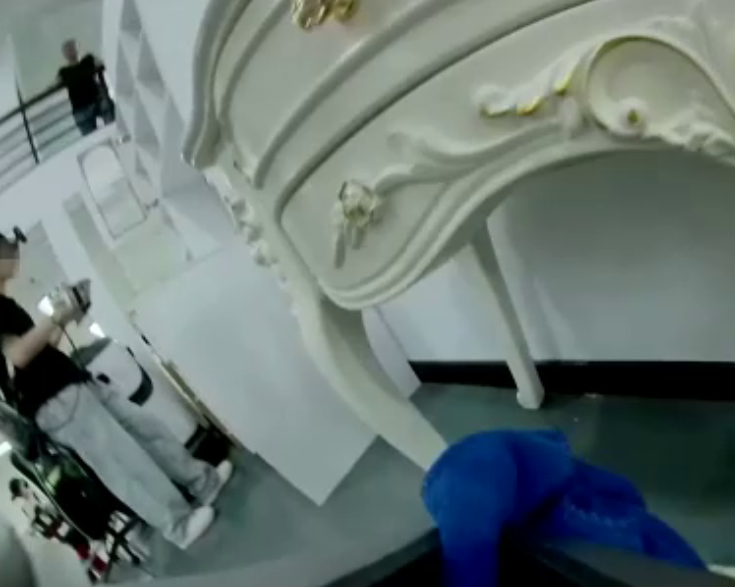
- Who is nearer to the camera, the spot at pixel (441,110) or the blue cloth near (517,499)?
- the blue cloth near (517,499)
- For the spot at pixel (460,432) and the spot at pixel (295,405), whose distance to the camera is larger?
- the spot at pixel (295,405)
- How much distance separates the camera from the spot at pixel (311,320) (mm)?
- 354 millimetres
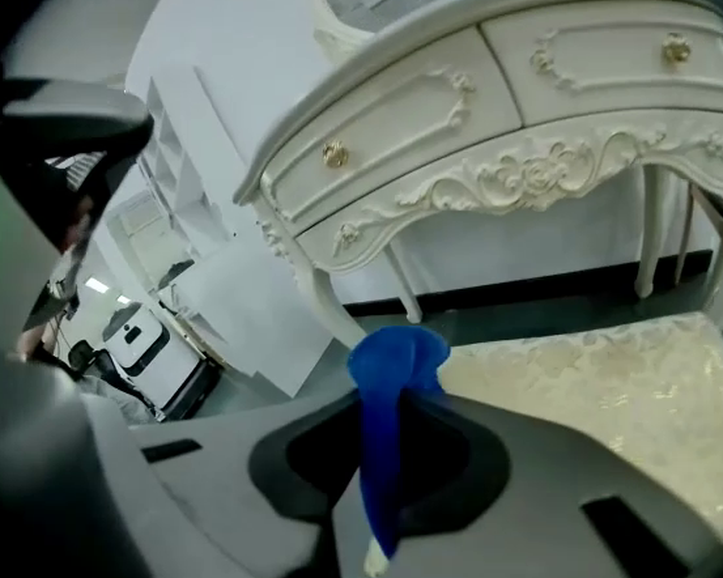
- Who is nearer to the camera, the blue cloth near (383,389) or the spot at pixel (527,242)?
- the blue cloth near (383,389)
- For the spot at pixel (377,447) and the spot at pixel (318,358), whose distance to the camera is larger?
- the spot at pixel (318,358)
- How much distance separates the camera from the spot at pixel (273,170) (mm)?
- 267 millimetres
